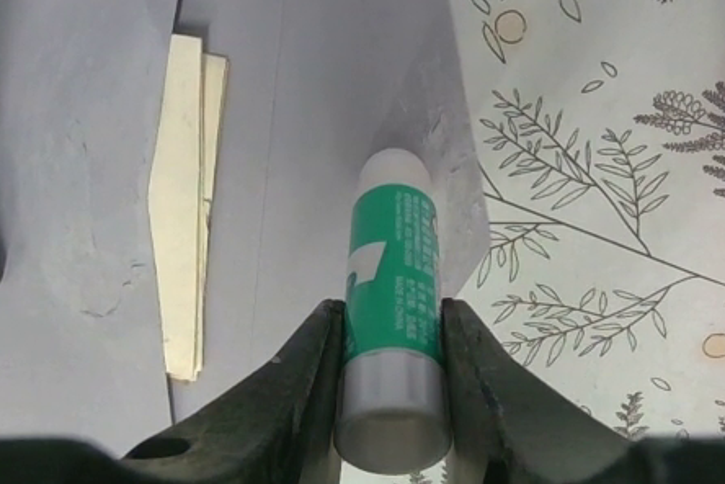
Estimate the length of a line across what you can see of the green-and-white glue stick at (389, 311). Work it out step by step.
Actual size ≈ 1.7 cm
Opposite edges: (346, 311), (438, 311)
Size in pixels = 438 − 346 = 92 px
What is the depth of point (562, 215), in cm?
18.2
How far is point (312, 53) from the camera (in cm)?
16.6
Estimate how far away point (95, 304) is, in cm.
19.3
